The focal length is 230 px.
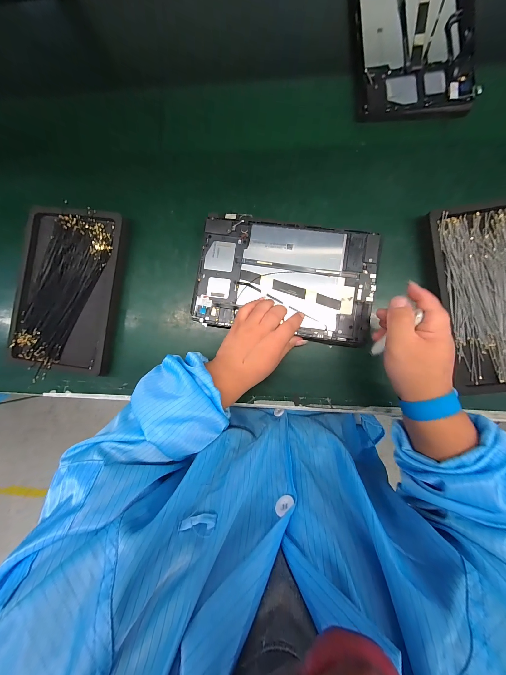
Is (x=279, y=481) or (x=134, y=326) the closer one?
(x=279, y=481)

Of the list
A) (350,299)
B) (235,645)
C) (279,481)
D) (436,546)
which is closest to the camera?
(235,645)

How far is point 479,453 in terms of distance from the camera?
206 millimetres

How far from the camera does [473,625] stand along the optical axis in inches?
5.59

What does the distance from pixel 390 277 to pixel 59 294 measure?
0.51 m

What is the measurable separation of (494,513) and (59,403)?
1.54 m

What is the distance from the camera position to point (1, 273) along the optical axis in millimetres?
402

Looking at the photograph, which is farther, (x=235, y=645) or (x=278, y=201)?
(x=278, y=201)

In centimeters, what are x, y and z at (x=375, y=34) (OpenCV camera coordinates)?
(17.9, -44.2, 34.1)

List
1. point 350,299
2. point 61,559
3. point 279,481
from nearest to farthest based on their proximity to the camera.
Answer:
point 61,559 → point 279,481 → point 350,299

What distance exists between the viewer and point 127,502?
7.71 inches

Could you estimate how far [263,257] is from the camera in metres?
0.33

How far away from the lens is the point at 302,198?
0.35 meters

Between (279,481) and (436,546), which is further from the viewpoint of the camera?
(279,481)

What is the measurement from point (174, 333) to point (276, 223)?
22.0 centimetres

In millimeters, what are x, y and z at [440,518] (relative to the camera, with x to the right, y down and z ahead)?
(175, 169, 218)

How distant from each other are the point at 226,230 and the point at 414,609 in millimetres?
396

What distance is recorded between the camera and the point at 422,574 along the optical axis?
16.7 cm

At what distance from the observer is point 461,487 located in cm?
20.3

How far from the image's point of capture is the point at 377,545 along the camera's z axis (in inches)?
7.08

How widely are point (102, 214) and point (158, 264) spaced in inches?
4.43

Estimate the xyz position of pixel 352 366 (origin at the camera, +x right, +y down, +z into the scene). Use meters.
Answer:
(0.144, 0.042, 0.339)

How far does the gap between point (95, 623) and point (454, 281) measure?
47.6 cm
